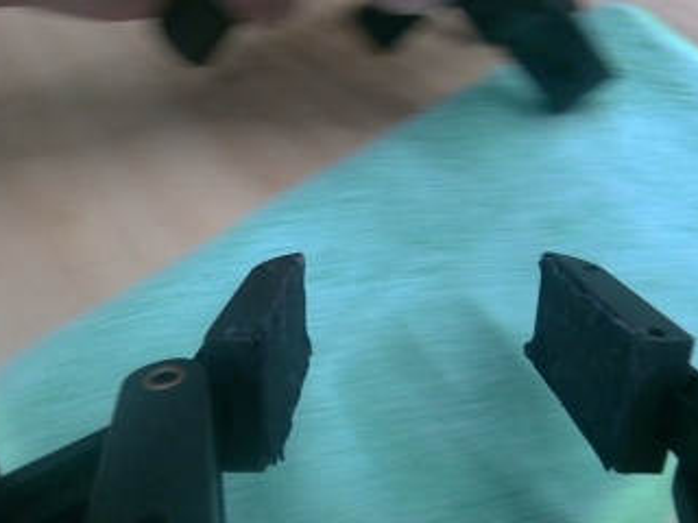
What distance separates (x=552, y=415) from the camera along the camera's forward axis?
0.384 feet

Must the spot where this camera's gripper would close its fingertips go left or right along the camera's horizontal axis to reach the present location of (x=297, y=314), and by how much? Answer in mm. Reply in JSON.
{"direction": "left", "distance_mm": 26}

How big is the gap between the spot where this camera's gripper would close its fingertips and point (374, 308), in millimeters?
28

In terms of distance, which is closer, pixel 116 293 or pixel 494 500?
pixel 494 500

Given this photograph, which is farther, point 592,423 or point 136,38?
point 136,38

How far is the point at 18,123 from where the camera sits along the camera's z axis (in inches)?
7.60

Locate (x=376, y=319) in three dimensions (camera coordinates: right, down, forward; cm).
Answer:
(0.8, 1.7, 13.5)

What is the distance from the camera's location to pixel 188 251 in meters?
0.153

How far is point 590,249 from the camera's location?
0.137 metres

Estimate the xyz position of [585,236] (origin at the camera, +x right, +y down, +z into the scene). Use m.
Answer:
(0.074, -0.008, 0.143)

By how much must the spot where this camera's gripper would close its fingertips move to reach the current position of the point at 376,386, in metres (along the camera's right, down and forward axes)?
(-0.009, 0.027, 0.014)

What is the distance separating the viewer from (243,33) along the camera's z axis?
0.214 m

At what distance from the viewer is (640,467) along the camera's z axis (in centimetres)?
6.9

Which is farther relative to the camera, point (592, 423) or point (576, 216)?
point (576, 216)

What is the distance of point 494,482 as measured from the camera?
111 mm

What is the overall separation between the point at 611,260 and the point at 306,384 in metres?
0.096

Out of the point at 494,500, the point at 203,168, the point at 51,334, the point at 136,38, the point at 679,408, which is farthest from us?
the point at 136,38

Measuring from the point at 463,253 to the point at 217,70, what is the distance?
0.132 metres

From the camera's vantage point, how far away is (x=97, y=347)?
0.455 feet

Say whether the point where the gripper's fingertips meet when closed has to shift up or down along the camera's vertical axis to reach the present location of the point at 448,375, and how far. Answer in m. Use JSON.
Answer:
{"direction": "down", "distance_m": 0.024}

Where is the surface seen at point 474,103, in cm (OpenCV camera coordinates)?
(4.8, -6.1, 17.9)

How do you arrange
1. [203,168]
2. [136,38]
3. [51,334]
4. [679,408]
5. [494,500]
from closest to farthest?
[679,408] → [494,500] → [51,334] → [203,168] → [136,38]

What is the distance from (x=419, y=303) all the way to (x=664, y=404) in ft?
0.250

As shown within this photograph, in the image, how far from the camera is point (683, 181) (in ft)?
0.492

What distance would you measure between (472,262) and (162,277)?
9.5cm

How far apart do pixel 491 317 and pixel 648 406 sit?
6.7 centimetres

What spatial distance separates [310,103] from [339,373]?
0.359ft
